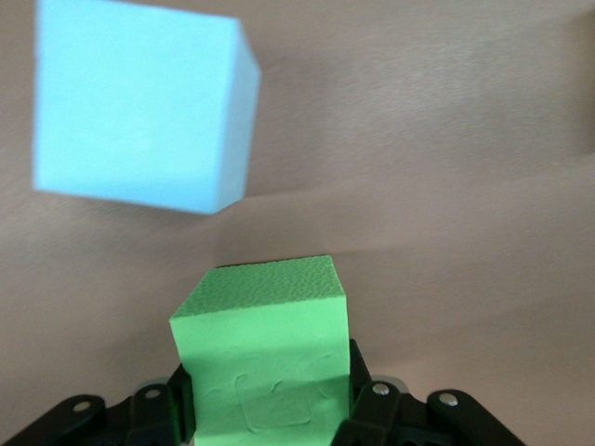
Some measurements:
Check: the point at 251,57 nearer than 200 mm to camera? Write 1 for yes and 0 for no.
1

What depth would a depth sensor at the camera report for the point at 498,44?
163 mm

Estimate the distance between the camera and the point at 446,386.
189 mm

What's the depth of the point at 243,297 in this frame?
133 mm

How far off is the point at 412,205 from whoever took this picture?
175 mm

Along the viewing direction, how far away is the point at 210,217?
175 mm

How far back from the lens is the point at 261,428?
129 mm

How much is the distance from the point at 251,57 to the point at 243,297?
105 mm

